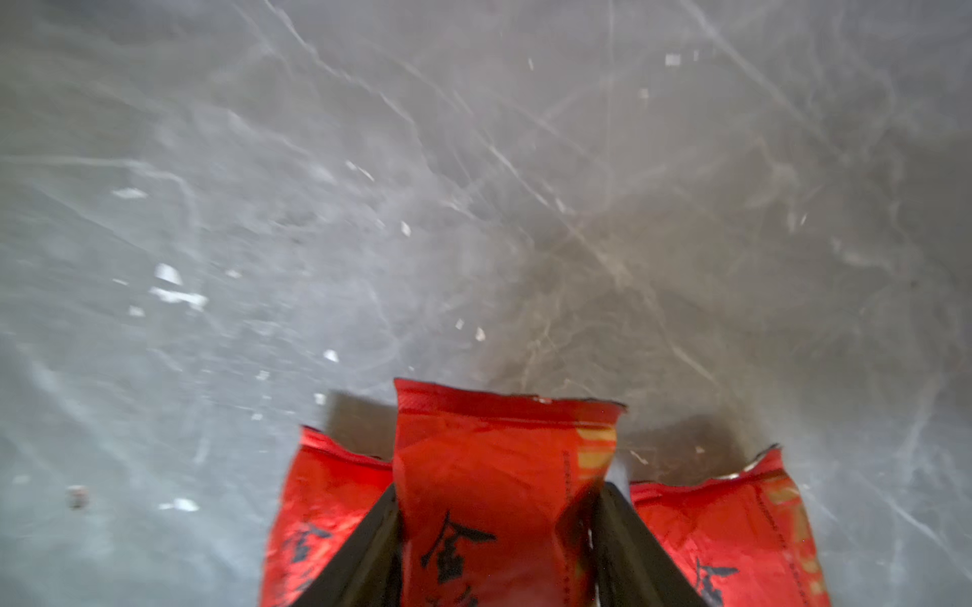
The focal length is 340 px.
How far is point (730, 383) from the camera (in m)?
0.140
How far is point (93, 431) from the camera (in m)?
0.153
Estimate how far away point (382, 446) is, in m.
0.147
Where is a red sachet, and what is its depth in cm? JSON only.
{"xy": [514, 545], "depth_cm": 7.8}
